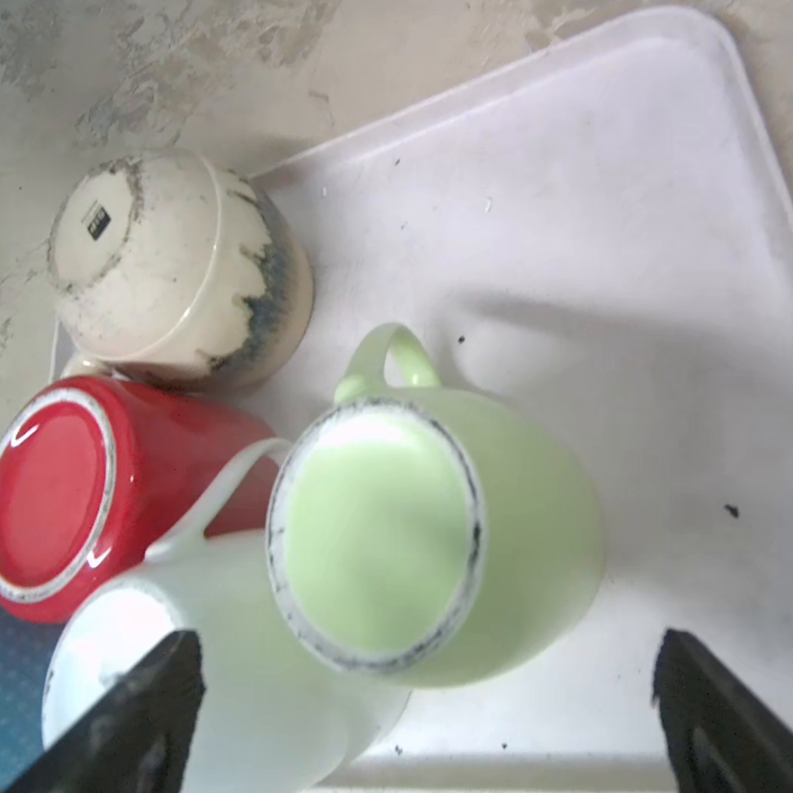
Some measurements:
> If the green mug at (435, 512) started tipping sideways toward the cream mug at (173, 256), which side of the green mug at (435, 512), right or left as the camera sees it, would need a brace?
left
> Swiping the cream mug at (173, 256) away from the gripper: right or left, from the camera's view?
left
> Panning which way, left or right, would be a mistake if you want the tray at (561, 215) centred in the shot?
left
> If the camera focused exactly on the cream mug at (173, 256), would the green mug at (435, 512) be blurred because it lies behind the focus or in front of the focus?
in front of the focus
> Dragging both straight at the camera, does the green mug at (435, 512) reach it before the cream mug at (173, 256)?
yes
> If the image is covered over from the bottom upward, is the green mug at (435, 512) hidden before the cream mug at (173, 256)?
yes
